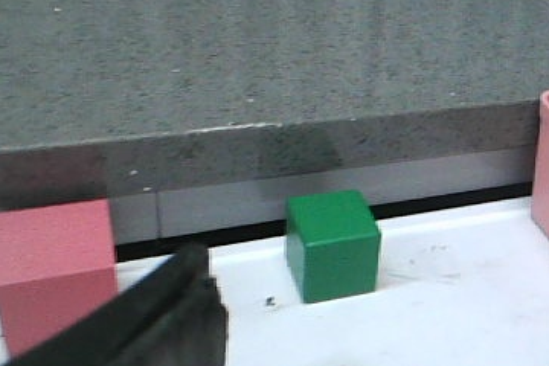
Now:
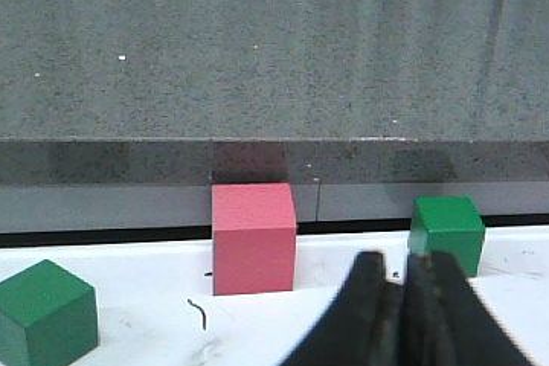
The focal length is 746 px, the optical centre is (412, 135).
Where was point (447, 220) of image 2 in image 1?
[329, 227]
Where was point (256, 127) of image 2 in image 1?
[49, 127]
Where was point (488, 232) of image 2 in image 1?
[388, 227]
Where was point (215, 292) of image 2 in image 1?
hidden
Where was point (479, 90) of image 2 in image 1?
[361, 47]
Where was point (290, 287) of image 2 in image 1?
hidden
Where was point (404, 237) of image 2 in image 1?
[281, 245]
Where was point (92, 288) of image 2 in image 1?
out of view
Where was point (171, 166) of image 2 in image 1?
out of view
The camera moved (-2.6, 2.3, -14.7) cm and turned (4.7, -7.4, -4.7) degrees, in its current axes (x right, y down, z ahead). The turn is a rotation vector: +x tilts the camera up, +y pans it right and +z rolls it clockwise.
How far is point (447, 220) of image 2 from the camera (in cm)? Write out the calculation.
In image 1: (329, 227)
Lens distortion: small
Without the rotation = (329, 227) rotated by (-4.7, 7.4, 4.7) degrees = (415, 286)
Disparity in y = 286 − 220 = 66 px
Pixels from centre = 286 − 135 = 151 px
Depth = (focal length × move down − pixels from centre × move ahead) ÷ disparity = (746 × 2.3 − 151 × (-14.7)) ÷ 66 = (1715.8 − (-2219.7)) ÷ 66 = 3935.5 ÷ 66 = 59.6 cm
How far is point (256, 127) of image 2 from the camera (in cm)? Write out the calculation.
In image 1: (49, 127)
Lens distortion: small
Without the rotation = (49, 127) rotated by (-4.7, 7.4, 4.7) degrees = (161, 163)
Disparity in x = 161 − 256 = -95 px
Pixels from centre = 161 − 412 = -251 px
Depth = (focal length × move right − pixels from centre × move ahead) ÷ disparity = (746 × (-2.6) − (-251) × (-14.7)) ÷ (-95) = (-1939.6 − 3689.7) ÷ (-95) = -5629.3 ÷ (-95) = 59.3 cm
